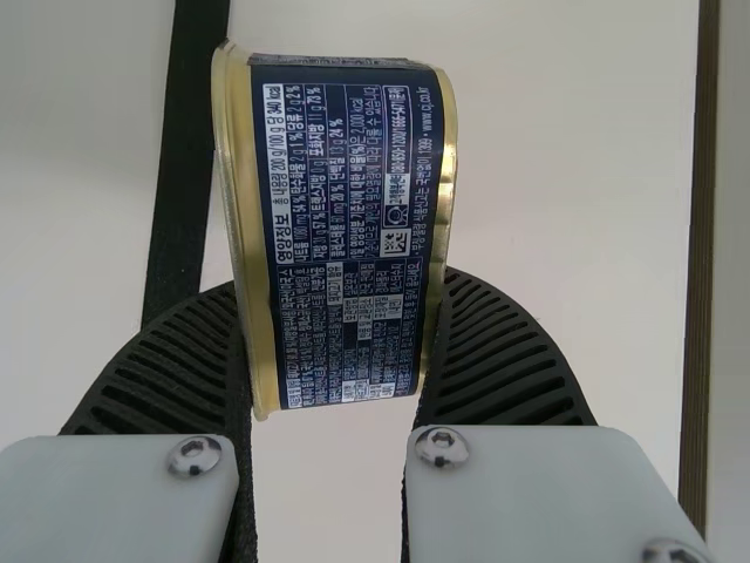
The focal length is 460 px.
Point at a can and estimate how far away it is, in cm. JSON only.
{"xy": [349, 223], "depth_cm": 9.0}
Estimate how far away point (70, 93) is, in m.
0.21
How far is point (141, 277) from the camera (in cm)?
21.8
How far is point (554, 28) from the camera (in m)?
0.28
